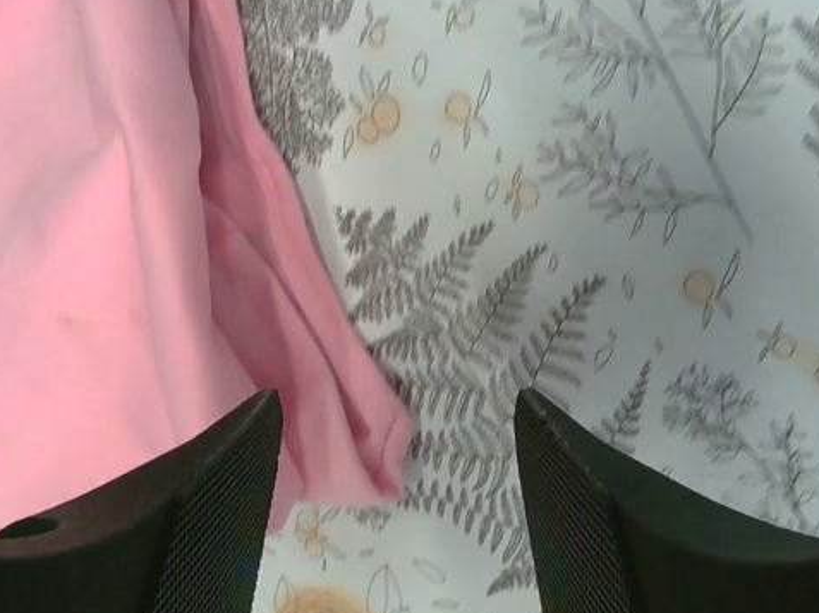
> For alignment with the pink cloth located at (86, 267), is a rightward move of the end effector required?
No
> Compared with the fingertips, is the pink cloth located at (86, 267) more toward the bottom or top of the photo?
Top.
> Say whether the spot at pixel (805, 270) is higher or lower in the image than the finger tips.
Higher.
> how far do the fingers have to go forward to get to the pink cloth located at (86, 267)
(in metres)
0.081 metres.
